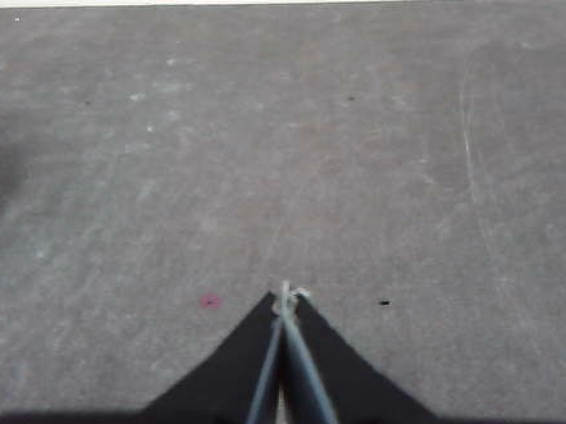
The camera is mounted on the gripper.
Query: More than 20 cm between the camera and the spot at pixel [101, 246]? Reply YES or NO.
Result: YES.
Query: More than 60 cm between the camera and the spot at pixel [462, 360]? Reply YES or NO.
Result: NO.
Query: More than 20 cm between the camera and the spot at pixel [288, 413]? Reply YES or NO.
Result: NO.
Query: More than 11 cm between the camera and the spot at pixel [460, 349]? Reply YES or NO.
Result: YES.
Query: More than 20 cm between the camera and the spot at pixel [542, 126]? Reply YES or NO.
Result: YES.
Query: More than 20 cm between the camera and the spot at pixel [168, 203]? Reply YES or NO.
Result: YES.
